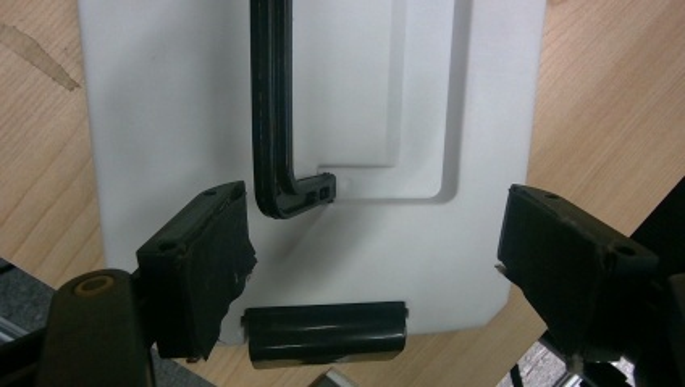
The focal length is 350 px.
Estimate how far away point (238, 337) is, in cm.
14.9
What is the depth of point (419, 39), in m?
0.141
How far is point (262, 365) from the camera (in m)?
0.152
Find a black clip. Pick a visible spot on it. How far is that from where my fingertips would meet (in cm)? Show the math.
Where the fingertips would meet: pixel (372, 217), depth ≈ 11.4 cm
Black clip: pixel (323, 332), depth ≈ 14.8 cm
Ahead = object depth - fingertip depth = 14.8 - 11.4 = 3.4 cm
Right of the fingertips ≈ -1.8 cm
Down from the fingertips ≈ 5.1 cm
Distance = √(ahead² + right² + down²) = √(3.4² + (-1.8)² + 5.1²) = 6.4 cm
